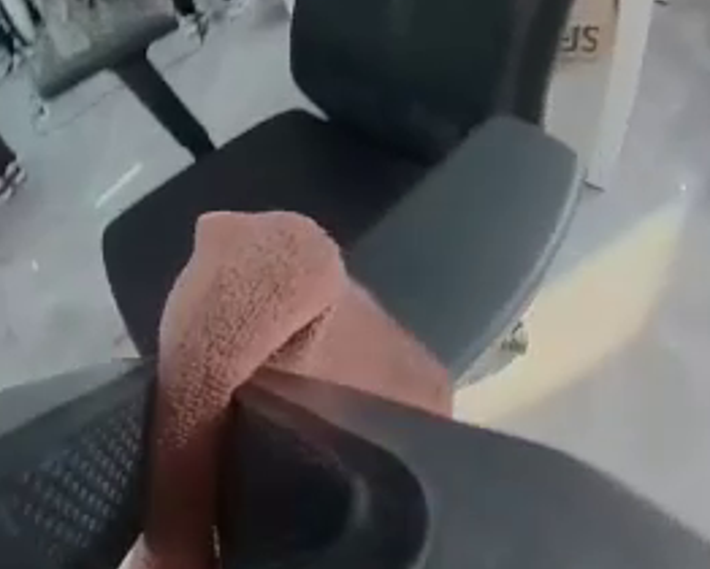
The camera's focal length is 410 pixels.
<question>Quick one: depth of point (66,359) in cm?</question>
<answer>109.9</answer>
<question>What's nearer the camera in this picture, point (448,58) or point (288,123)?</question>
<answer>point (448,58)</answer>
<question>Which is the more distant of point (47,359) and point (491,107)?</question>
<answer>point (47,359)</answer>
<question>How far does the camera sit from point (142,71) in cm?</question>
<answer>45.6</answer>
